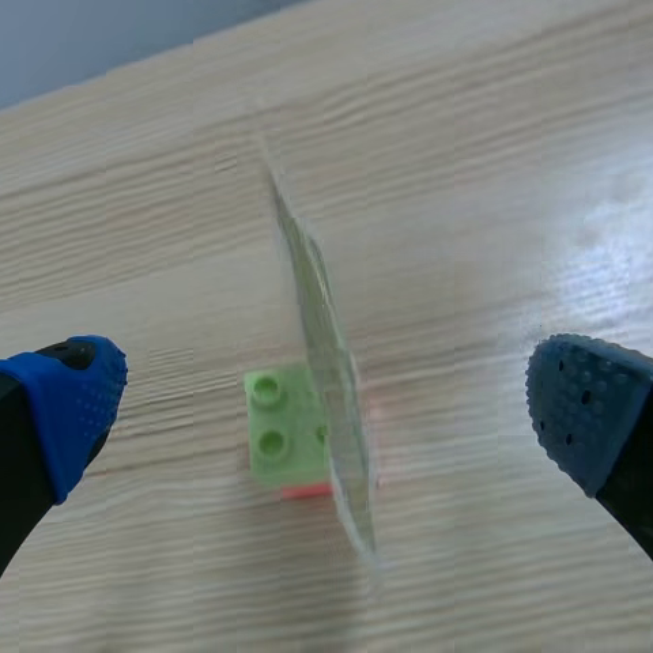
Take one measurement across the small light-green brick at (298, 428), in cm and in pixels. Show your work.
Real size ≈ 2.3 cm
Endpoints: (248, 432), (327, 427)
Apparent size = √((327 − 248)² + (432 − 427)²) = 79 px
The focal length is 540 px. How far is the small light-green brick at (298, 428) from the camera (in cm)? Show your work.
Depth = focal length × real size ÷ apparent size = 540 × 2.3 ÷ 79 = 15.7 cm
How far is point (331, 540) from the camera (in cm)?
17.5
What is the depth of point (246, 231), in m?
0.24
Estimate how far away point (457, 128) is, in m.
0.23
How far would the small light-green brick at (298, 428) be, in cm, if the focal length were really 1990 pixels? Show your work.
Depth = focal length × real size ÷ apparent size = 1990 × 2.3 ÷ 79 = 57.9 cm
